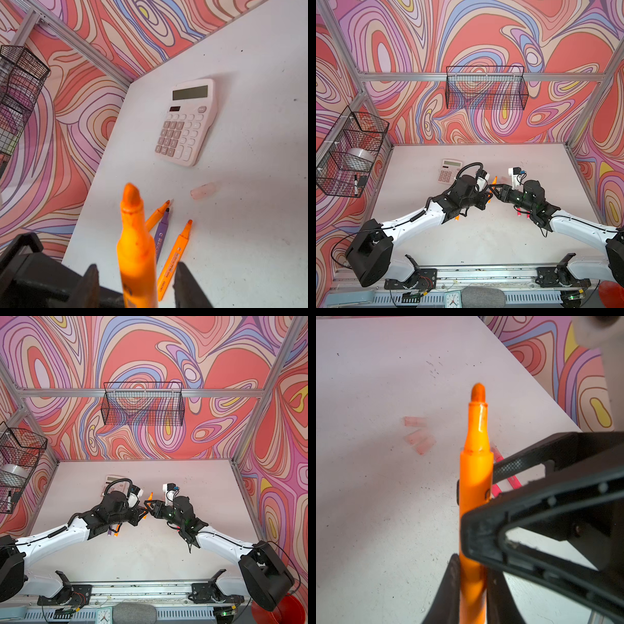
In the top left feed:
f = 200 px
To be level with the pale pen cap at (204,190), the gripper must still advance 19 centimetres.
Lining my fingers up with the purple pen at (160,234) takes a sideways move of 5 centimetres to the right.
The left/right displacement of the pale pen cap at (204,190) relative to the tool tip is 11 centimetres to the right.
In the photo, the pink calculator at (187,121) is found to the right of the gripper.
